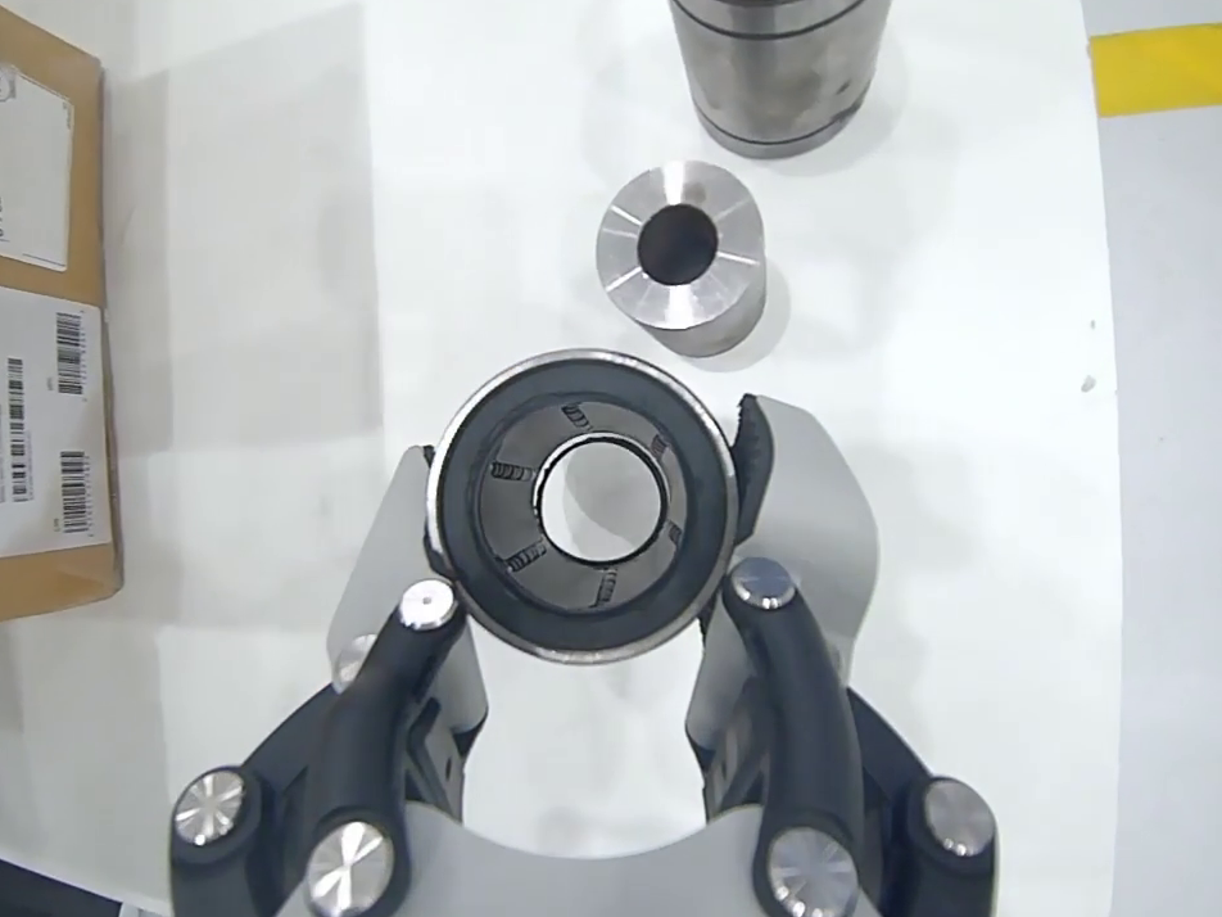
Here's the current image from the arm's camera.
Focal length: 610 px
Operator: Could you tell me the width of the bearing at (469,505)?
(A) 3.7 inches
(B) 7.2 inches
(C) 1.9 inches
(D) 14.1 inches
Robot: C
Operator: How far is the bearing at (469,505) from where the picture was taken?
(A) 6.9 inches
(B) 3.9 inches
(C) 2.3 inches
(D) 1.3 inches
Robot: B
